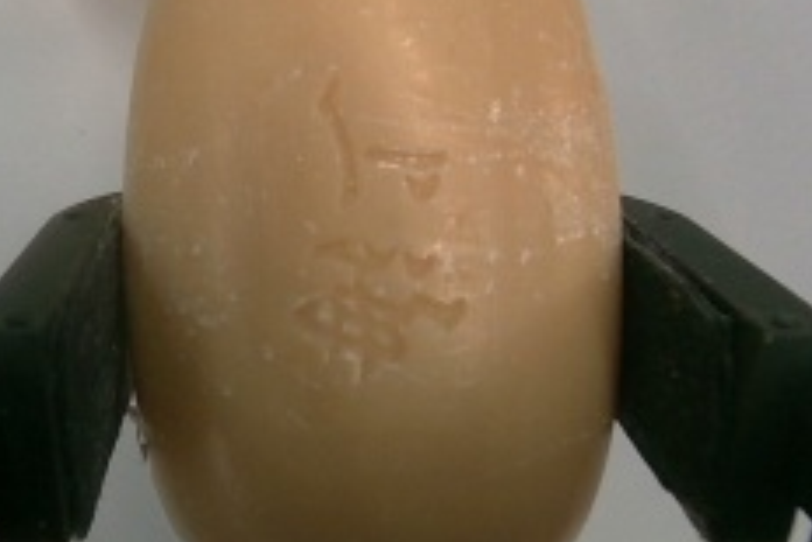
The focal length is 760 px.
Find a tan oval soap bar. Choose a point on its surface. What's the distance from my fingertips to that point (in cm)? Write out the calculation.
Where the fingertips would meet: at (359, 253), depth: about 11.2 cm
Tan oval soap bar: at (376, 190), depth: about 7.5 cm
Forward = object depth - fingertip depth = 7.5 - 11.2 = -3.7 cm
Right of the fingertips: about -0.1 cm
Down from the fingertips: about -0.8 cm
Straight-line distance = sqrt(forward^2 + right^2 + down^2) = sqrt((-3.7)^2 + (-0.1)^2 + (-0.8)^2) = 3.8 cm
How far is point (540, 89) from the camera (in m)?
0.080
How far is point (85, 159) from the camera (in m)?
0.181
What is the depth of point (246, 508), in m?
0.080
